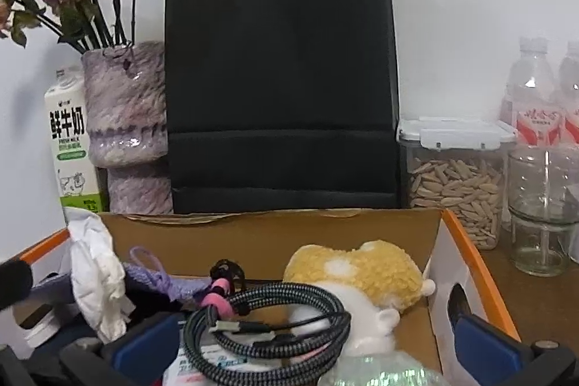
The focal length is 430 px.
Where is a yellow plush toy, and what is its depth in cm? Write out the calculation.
Location: (379, 269)
Edges: (297, 250), (434, 288)
Span in pixels = √((434 − 297)² + (288 − 250)²) = 142 px
Actual span ≈ 10.7 cm
Distance = focal length × actual span ÷ span in pixels = 430 × 10.7 ÷ 142 = 32.4 cm
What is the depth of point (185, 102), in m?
0.45
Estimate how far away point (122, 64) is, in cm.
44.6
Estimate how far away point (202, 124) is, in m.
0.46
